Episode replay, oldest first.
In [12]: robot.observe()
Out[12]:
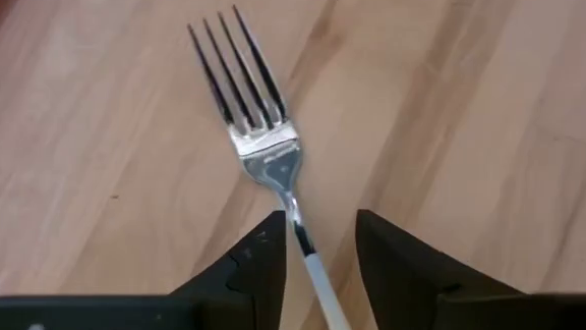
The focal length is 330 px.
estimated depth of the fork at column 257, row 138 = 135mm
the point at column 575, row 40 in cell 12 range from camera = 134mm
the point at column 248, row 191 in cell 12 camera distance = 134mm
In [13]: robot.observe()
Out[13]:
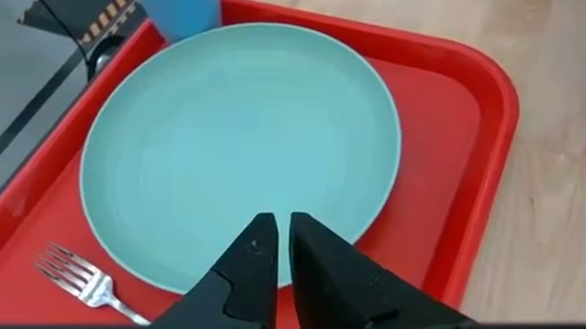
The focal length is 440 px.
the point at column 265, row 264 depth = 75mm
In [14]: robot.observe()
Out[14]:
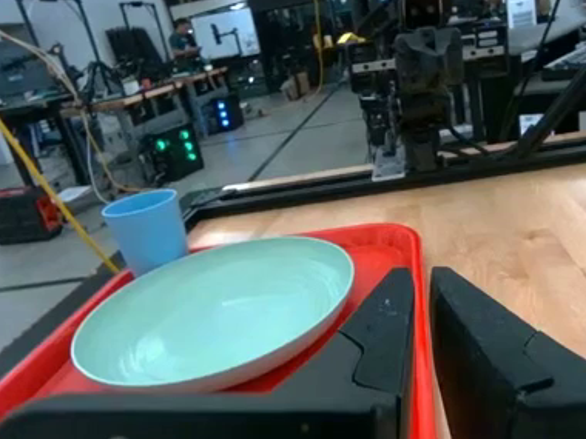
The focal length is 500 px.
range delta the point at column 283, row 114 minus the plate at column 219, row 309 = 5213mm
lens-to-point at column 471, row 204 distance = 619mm
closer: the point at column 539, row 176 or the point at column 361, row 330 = the point at column 361, row 330
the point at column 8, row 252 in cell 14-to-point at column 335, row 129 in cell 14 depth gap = 775mm
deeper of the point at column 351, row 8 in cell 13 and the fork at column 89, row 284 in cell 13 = the point at column 351, row 8 in cell 13
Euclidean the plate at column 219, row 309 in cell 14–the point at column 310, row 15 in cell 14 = 5529mm
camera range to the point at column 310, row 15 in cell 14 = 5517mm
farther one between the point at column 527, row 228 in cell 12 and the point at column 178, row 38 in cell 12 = the point at column 178, row 38 in cell 12
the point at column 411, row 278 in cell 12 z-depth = 66mm
